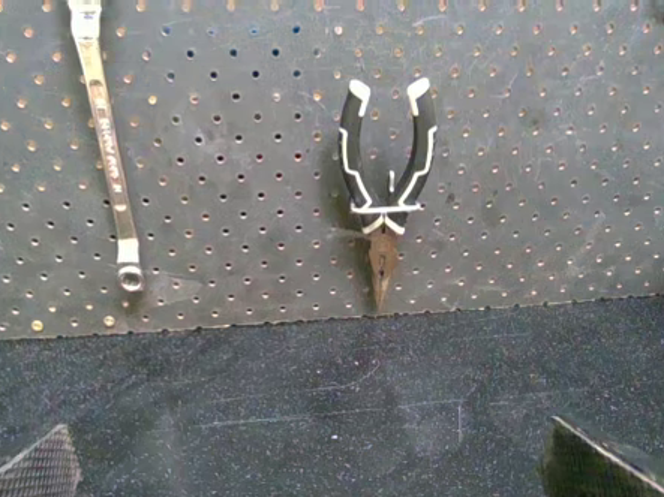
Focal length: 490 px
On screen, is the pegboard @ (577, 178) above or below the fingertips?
above
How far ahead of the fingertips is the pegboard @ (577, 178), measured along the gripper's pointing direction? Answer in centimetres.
29.4 cm
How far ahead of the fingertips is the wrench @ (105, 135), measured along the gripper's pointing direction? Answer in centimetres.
22.7 cm
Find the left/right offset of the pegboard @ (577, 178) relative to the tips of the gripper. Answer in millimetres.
right: 190 mm
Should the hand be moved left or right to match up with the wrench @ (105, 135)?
left
